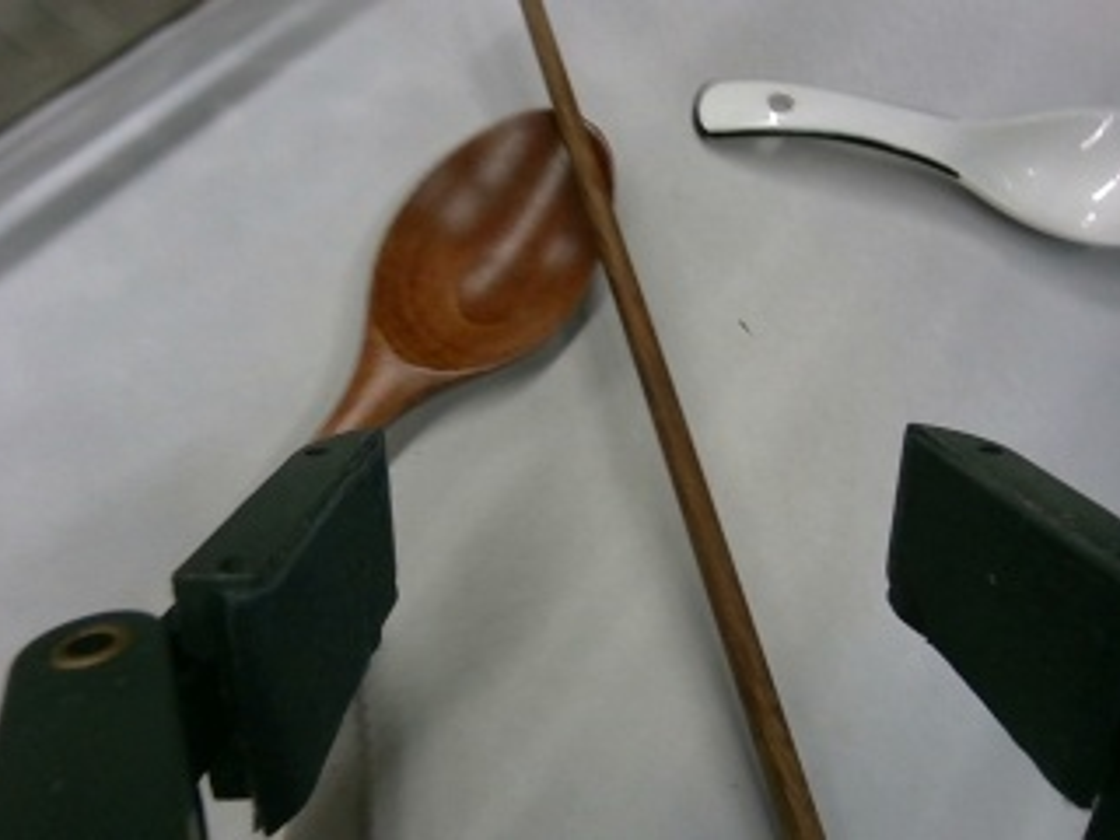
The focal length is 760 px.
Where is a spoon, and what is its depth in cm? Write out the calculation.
Pixel: (484, 271)
Endpoints: (403, 209), (484, 372)
Apparent size = √((484 - 403)² + (372 - 209)²) = 182 px
Physical size ≈ 3.8 cm
Distance = focal length · physical size / apparent size = 760 · 3.8 / 182 = 15.9 cm
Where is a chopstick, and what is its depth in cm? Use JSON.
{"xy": [789, 785], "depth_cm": 14.2}
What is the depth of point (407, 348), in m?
0.147
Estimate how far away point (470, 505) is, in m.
0.152
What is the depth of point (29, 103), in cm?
15.3
